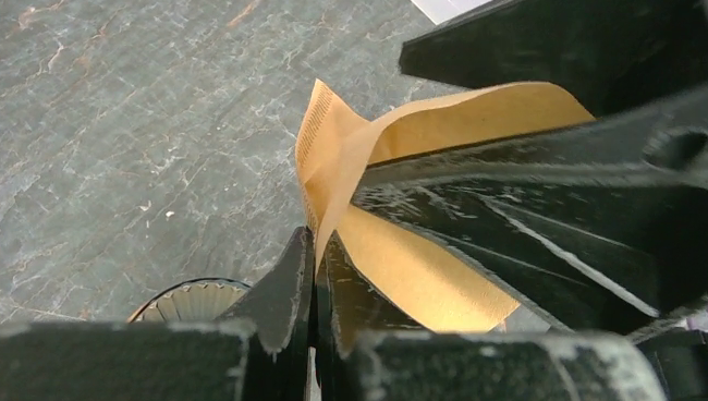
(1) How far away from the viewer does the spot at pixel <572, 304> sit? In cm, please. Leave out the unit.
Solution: 12.9
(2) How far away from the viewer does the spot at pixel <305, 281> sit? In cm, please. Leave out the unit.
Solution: 9.9
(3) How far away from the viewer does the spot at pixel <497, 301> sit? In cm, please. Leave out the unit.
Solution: 16.9
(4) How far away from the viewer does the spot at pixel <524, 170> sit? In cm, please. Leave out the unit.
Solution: 10.7
